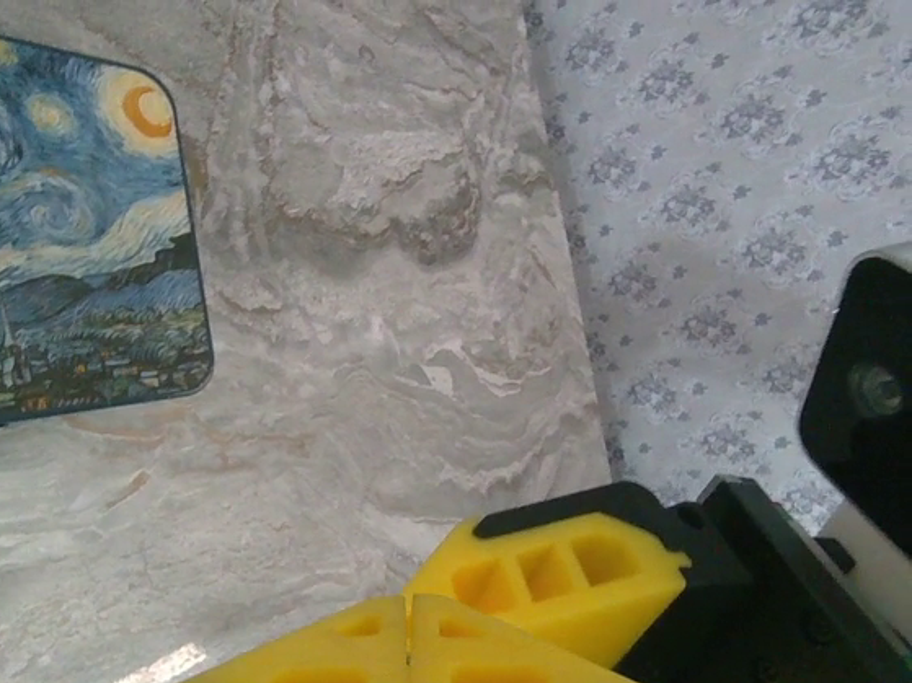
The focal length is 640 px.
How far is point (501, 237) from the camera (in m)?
0.546
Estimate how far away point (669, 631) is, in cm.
12.5
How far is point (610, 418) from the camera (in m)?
0.698
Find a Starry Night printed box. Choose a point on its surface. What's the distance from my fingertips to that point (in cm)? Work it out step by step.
Where the fingertips would meet: at (406, 632), depth: about 9.3 cm
Starry Night printed box: at (36, 277), depth: about 21.4 cm
Ahead = object depth - fingertip depth = 21.4 - 9.3 = 12.1 cm
Right of the fingertips: about -12.3 cm
Down from the fingertips: about -7.4 cm
Straight-line distance = sqrt(ahead^2 + right^2 + down^2) = sqrt(12.1^2 + (-12.3)^2 + (-7.4)^2) = 18.8 cm
